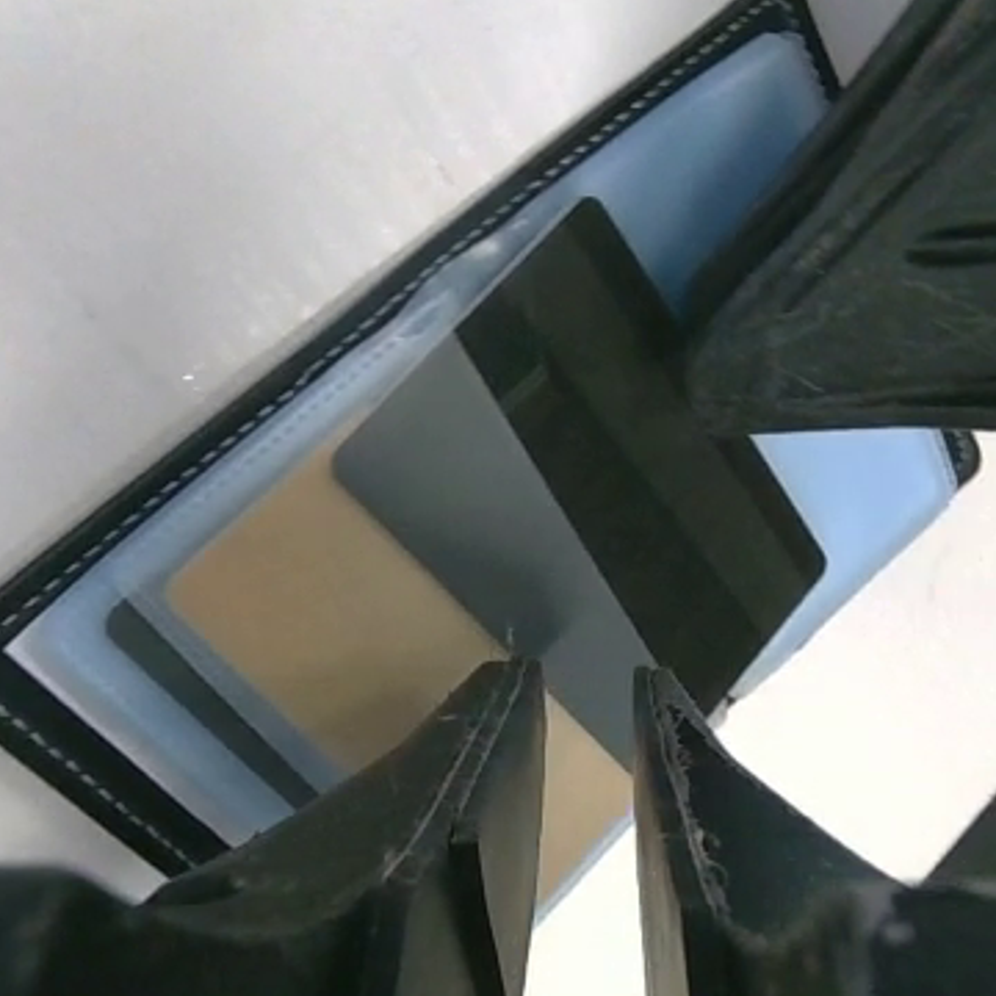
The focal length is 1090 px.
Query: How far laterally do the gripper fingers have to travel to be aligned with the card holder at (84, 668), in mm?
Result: 61 to the left
